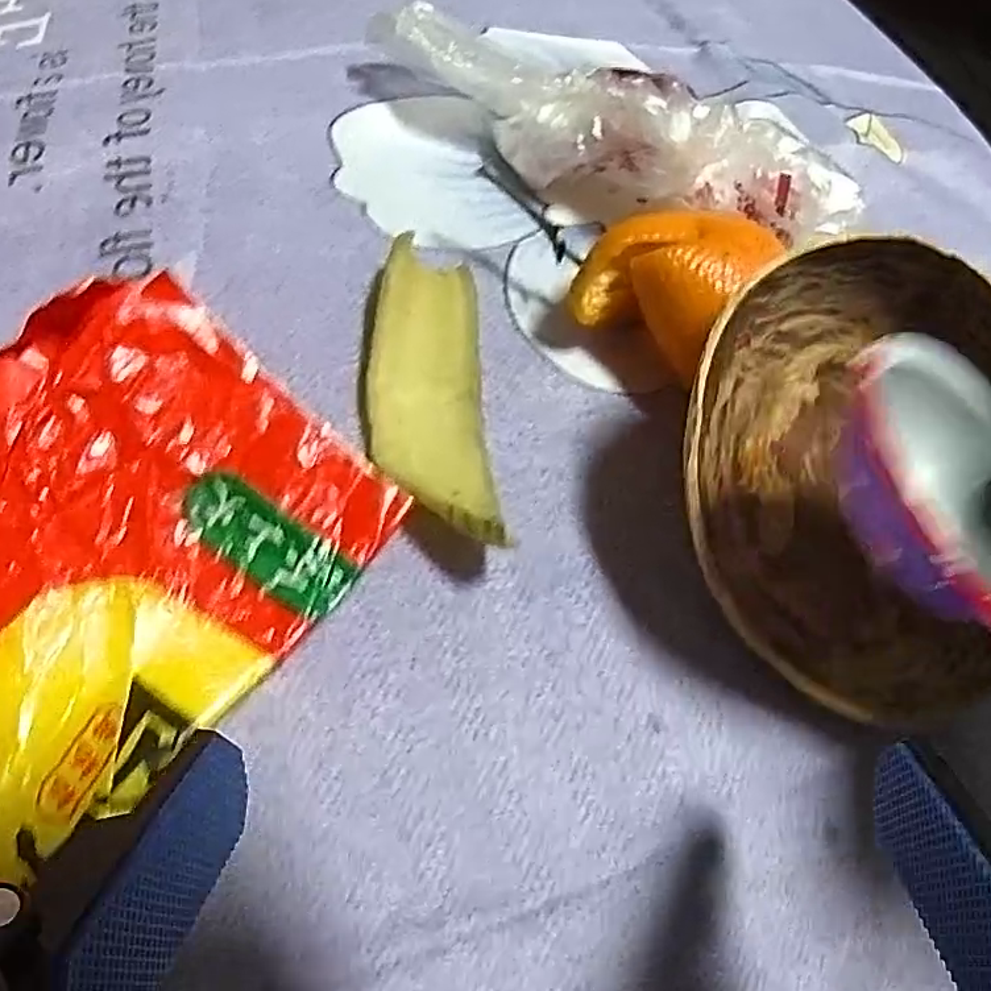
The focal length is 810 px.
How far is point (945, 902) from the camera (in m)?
0.085
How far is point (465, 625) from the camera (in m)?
0.154
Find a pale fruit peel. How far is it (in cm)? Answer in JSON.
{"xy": [427, 388], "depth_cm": 17.1}
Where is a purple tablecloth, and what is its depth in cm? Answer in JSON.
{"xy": [579, 921], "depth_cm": 13.3}
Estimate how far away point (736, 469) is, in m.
0.162
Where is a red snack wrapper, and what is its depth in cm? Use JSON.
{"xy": [12, 579], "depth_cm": 12.5}
